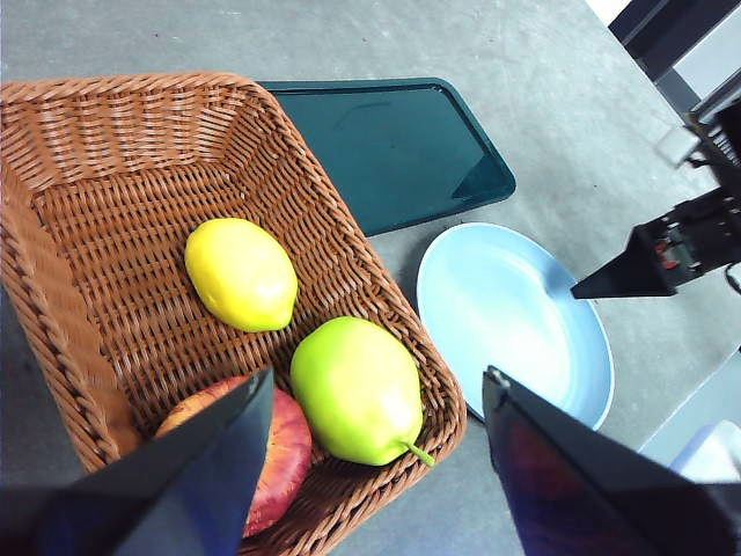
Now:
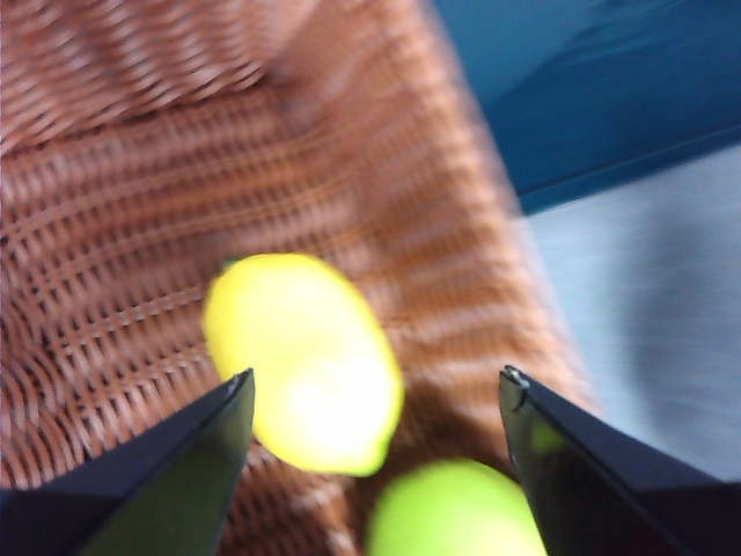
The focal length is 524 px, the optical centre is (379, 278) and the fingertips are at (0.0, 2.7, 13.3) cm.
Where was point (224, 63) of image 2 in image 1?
[172, 152]
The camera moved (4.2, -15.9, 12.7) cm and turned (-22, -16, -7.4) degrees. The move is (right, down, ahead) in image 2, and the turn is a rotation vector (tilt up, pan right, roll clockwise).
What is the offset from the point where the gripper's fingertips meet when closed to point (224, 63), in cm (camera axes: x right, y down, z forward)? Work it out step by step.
In image 1: (172, 152)
Lens distortion: small
Corrected for the turn = (172, 152) rotated by (22, 16, 7.4) degrees = (340, -99)
Disparity in y = -99 - 63 = -162 px
Pixels from centre = -99 - 278 = -377 px
Depth = (focal length · move down - pixels from centre · move ahead) / disparity = (524 · (-15.9) - (-377) · 12.7) / (-162) = (-8331.6 - (-4787.9)) / (-162) = -3543.7 / (-162) = 21.9 cm
Right of the camera = (x - centre x) · depth / focal length = (224 - 379) · 21.9 / 524 = -6.5 cm
Down from the camera = (y - centre y) · depth / focal length = (63 - 278) · 21.9 / 524 = -9.0 cm
From the fingertips = (right, down, depth) - fingertips = (-6.5, -9.0, 21.9) - (0.0, 2.7, 13.3) = (-6.5, -11.7, 8.6) cm
If I closed now, would that point be between the fingertips? no
